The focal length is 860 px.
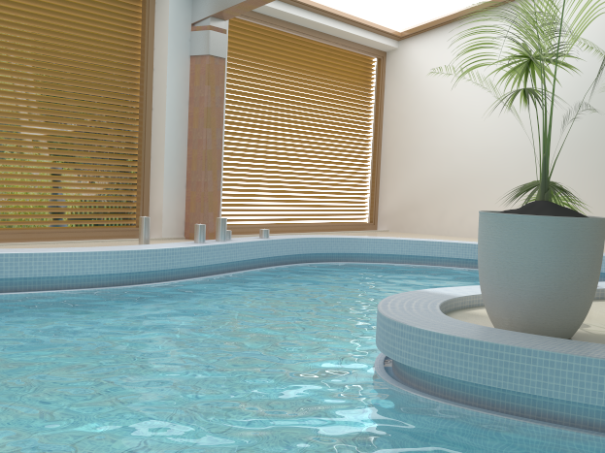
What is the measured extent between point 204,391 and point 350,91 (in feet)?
34.9

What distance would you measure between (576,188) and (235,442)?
10.4 meters

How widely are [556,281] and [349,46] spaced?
990 cm

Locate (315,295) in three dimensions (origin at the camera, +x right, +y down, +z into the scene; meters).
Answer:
(0.12, 0.62, 7.76)

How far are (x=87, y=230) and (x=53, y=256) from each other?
2412 millimetres

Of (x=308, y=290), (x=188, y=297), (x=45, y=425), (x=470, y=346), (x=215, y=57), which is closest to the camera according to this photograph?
(x=45, y=425)

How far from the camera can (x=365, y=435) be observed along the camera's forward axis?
3.46 m

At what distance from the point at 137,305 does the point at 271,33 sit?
6653 mm

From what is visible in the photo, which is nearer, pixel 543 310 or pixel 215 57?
pixel 543 310

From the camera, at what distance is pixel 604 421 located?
3.63 metres

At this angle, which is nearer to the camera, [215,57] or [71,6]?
[71,6]

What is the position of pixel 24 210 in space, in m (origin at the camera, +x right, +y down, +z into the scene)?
(-2.93, -0.17, 9.23)

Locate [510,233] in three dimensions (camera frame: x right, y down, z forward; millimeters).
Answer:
(1041, 34, 4277)

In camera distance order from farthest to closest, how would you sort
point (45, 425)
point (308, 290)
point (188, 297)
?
point (308, 290) → point (188, 297) → point (45, 425)

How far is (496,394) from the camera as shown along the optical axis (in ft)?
12.9

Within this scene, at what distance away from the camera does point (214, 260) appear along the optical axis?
29.1 ft

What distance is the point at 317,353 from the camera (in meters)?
5.10

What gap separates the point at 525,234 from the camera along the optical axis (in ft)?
13.9

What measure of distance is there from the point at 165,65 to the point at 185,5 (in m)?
0.79

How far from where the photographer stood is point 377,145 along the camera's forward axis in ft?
47.7

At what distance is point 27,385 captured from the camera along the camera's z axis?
4.06 m

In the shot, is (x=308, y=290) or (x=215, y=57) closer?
(x=308, y=290)

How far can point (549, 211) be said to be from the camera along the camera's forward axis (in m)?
4.36
